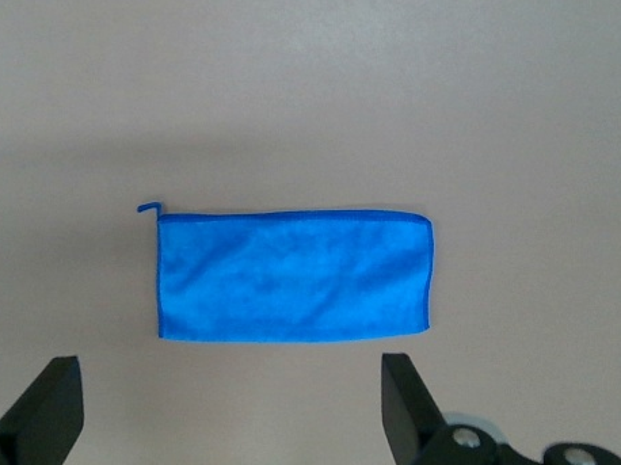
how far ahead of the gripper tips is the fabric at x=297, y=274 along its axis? Around 403 mm to go.
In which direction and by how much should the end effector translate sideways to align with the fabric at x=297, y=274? 49 mm to the right, more or less.
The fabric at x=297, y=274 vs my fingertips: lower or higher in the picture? The fabric at x=297, y=274 is higher in the picture.
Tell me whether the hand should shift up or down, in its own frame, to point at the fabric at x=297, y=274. It's down.
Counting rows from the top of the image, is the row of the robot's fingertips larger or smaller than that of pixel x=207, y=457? The row number is smaller for the robot's fingertips.
